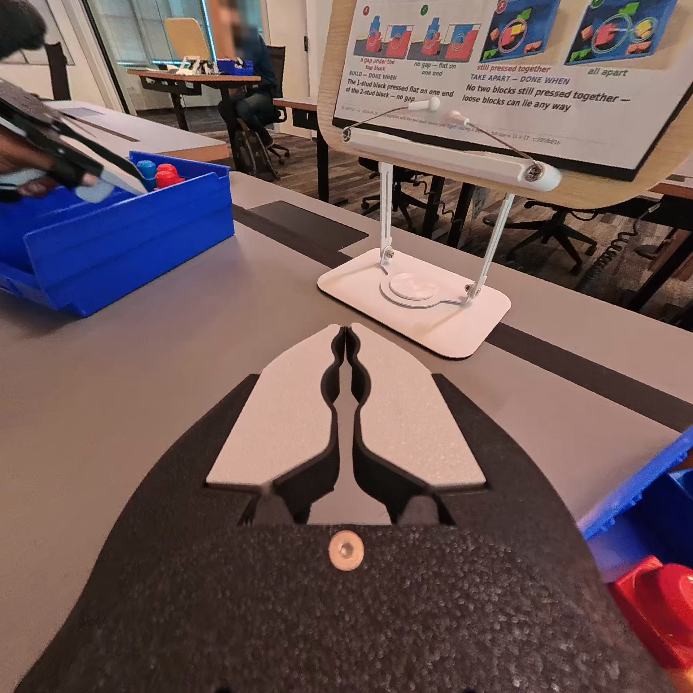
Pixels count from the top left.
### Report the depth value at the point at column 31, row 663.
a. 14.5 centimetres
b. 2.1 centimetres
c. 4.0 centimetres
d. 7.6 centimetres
a.

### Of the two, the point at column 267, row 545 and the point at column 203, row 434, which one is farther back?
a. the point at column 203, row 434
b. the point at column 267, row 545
a.

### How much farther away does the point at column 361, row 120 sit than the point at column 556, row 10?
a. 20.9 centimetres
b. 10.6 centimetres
b.

